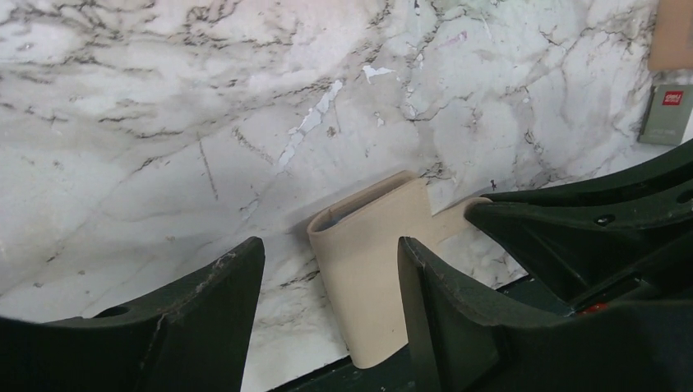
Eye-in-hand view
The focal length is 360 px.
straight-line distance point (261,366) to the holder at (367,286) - 7.7 cm
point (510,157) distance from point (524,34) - 8.4 cm
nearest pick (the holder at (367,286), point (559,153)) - the holder at (367,286)
